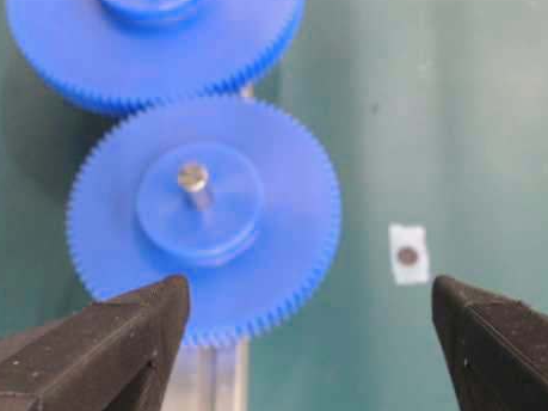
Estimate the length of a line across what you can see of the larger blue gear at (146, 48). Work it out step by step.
True span ≈ 13.4 cm
Endpoints: (19, 48), (285, 48)
Span in the image = 285 - 19 = 266 px
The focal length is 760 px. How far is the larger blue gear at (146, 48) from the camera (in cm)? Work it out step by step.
Distance = focal length × true span / span in the image = 760 × 13.4 / 266 = 38.3 cm
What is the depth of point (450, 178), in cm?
40.6
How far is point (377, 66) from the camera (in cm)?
43.5
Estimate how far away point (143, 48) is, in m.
0.377
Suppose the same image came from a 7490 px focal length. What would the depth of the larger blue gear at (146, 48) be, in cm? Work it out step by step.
Distance = focal length × true span / span in the image = 7490 × 13.4 / 266 = 377.3 cm
